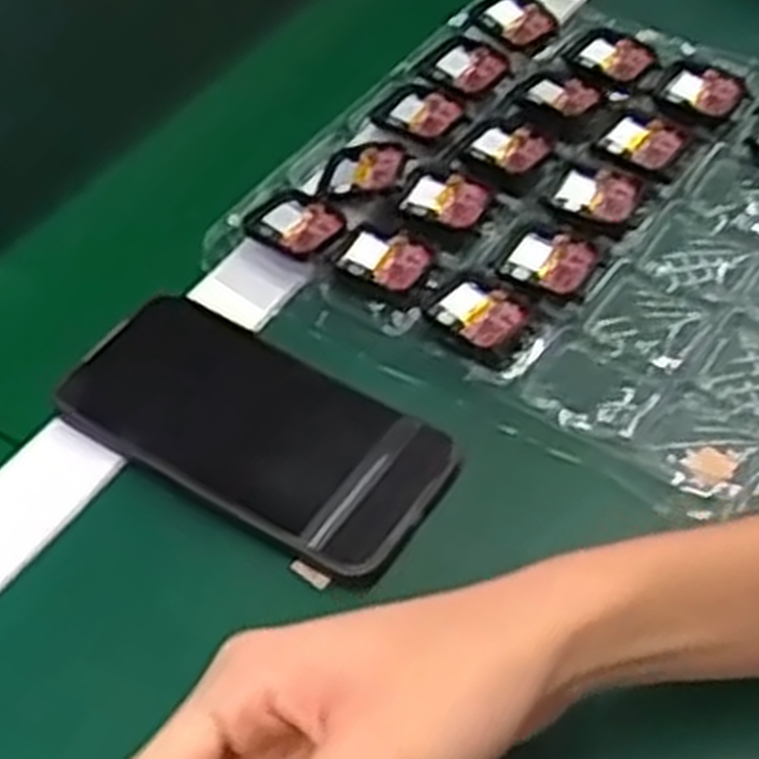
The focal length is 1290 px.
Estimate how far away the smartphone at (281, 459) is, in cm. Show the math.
Edges: (106, 337), (418, 528)
Actual size across the view ≈ 15.1 cm
Size in pixels = √((418 - 106)² + (528 - 337)²) = 366 px
Distance from the camera = focal length × actual size / size in pixels = 1290 × 15.1 / 366 = 53.2 cm
